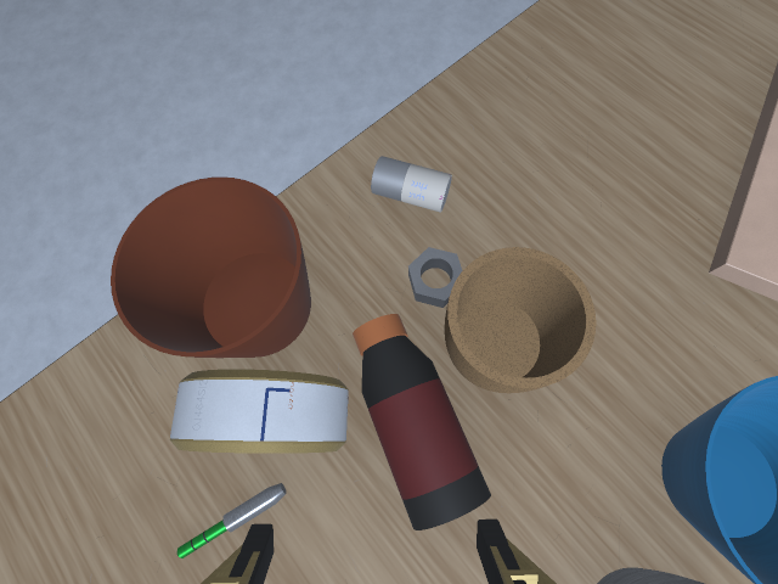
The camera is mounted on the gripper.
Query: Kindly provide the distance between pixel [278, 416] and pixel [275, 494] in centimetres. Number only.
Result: 8.4
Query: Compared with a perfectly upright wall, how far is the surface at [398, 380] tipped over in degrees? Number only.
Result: 88
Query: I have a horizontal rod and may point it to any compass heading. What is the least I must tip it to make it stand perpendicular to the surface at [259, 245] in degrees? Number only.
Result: 10
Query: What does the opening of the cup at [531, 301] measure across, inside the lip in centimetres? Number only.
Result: 6.1
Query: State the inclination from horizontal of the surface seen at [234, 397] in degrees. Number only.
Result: 1
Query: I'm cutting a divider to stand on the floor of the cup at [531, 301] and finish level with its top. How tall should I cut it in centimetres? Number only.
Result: 6.3
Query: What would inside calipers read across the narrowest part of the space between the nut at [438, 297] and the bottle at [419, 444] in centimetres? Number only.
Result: 1.9
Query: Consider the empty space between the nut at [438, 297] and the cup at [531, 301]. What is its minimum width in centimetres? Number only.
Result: 0.5
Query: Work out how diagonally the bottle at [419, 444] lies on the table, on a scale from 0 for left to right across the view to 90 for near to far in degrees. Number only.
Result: 68
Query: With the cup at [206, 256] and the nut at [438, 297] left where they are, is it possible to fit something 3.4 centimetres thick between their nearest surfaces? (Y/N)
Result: Y.
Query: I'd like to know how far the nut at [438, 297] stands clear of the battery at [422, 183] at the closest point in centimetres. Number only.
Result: 3.0
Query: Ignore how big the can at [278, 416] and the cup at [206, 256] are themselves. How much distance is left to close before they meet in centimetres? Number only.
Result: 0.6
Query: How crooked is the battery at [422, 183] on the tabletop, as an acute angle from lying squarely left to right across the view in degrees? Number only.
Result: 19
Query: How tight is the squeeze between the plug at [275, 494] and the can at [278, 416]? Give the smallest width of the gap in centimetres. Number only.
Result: 1.9
